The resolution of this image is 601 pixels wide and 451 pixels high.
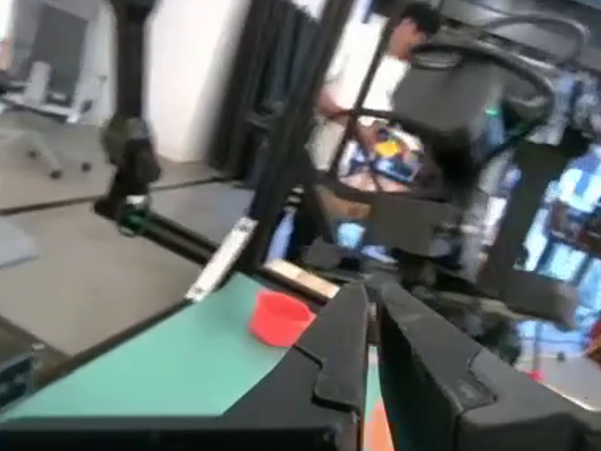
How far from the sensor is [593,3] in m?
3.42

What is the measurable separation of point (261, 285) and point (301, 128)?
27.3 centimetres

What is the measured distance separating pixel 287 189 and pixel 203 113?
3173 mm

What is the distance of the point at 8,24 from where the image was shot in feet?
10.56

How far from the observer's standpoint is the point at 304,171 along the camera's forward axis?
0.77 meters

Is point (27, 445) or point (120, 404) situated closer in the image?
point (27, 445)

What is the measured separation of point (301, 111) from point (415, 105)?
0.46 metres

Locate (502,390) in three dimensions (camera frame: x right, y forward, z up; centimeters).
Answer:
(2.5, 6.1, -2.0)

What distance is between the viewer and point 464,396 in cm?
6.0

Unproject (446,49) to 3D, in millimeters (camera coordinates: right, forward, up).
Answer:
(91, 312, 109)

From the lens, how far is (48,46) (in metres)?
3.25

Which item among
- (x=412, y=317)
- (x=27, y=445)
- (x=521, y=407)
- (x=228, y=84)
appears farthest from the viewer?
(x=228, y=84)

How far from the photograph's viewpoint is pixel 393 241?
300mm

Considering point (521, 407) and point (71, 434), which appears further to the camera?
point (521, 407)

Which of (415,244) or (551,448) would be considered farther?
(415,244)

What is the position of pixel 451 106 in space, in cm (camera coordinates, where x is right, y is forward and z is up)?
(8.9, 29.5, 7.0)

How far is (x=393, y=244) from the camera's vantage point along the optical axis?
0.30 m

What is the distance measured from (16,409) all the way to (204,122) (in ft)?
11.60

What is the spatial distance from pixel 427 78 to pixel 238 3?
12.024ft

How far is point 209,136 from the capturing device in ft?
12.67

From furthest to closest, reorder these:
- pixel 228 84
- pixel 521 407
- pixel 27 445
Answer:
1. pixel 228 84
2. pixel 521 407
3. pixel 27 445

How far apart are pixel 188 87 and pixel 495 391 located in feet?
12.80

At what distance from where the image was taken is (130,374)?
55.6 cm
